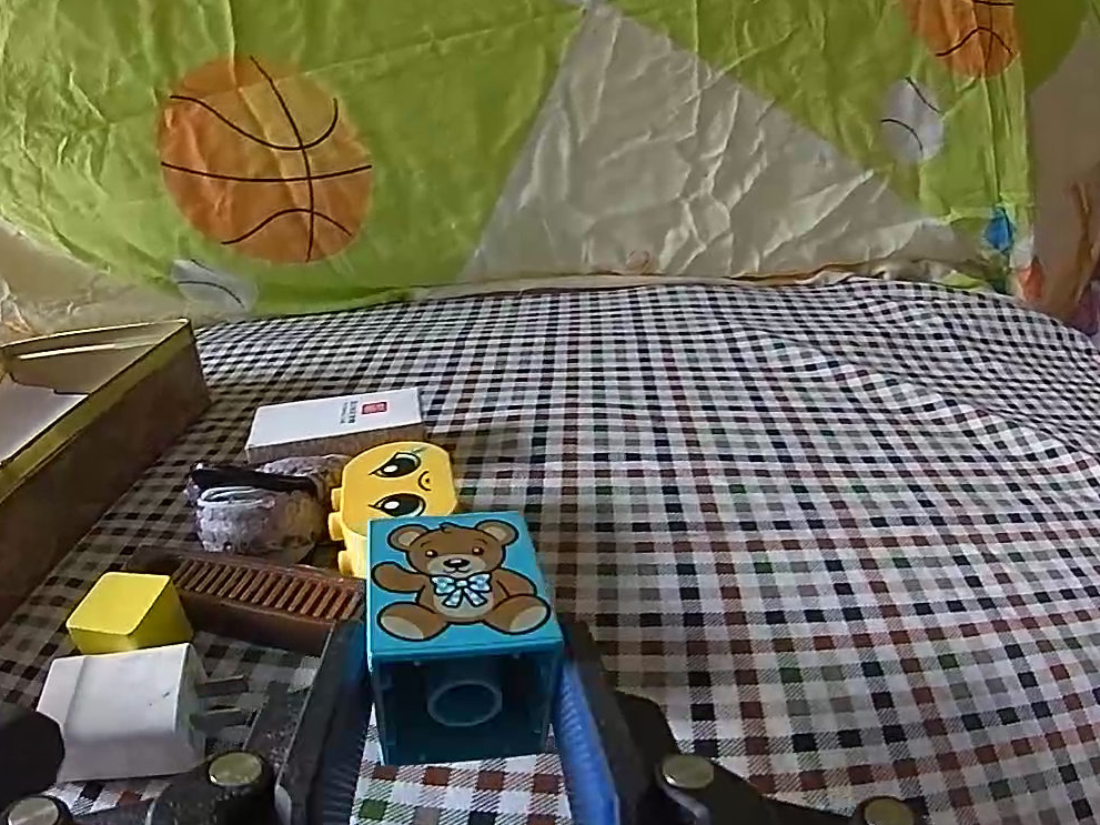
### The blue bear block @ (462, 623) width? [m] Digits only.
0.031

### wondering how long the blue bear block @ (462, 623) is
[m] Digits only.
0.046

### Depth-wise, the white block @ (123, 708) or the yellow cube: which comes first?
white block

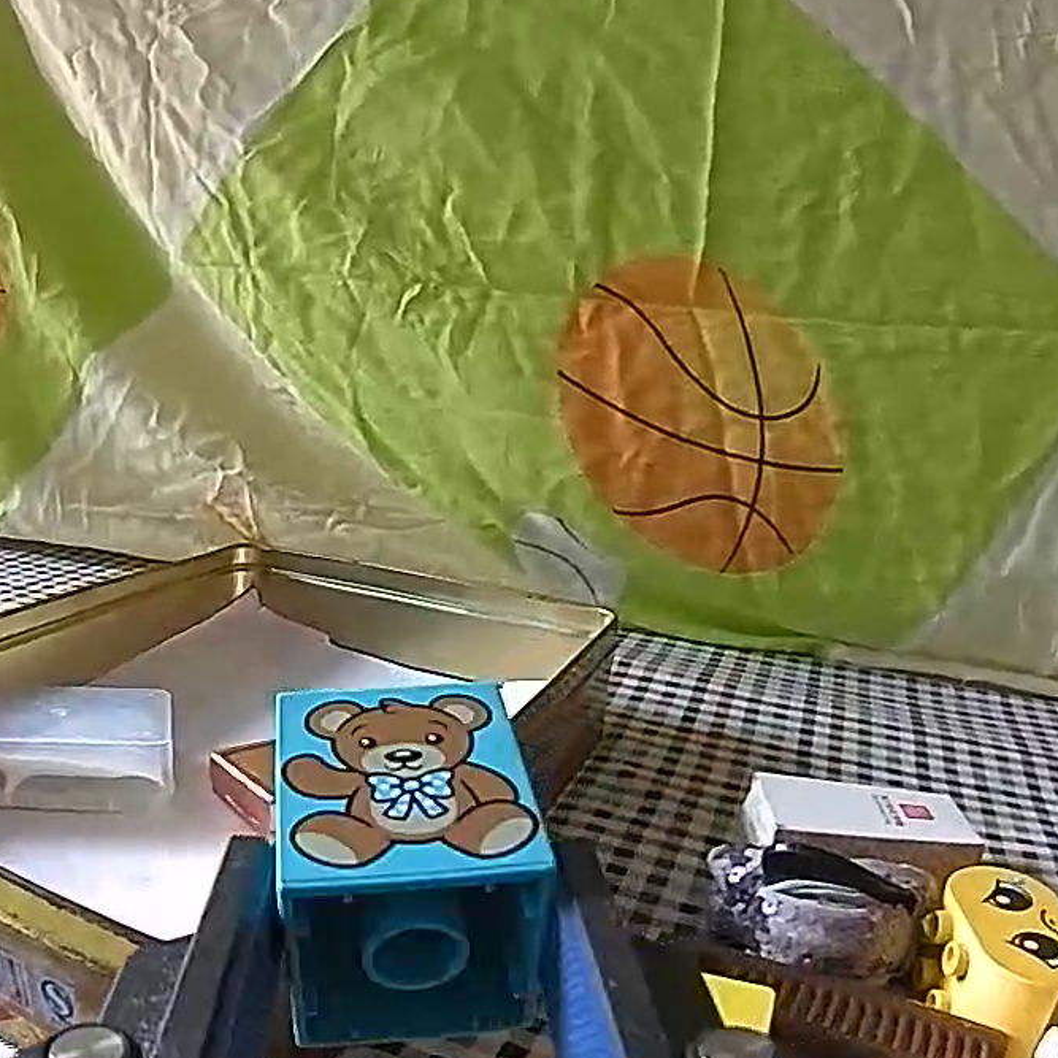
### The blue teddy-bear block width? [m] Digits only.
0.031

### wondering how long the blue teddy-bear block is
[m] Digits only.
0.046

